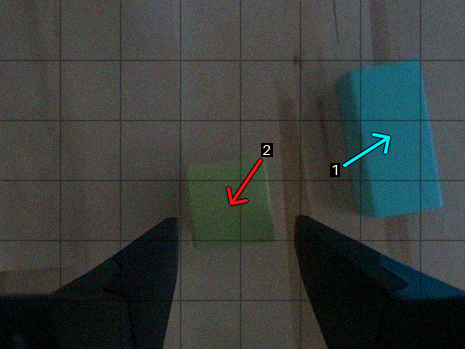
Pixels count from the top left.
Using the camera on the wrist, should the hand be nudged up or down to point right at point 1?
Up.
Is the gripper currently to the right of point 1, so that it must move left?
Nope.
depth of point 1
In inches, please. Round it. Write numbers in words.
Five inches.
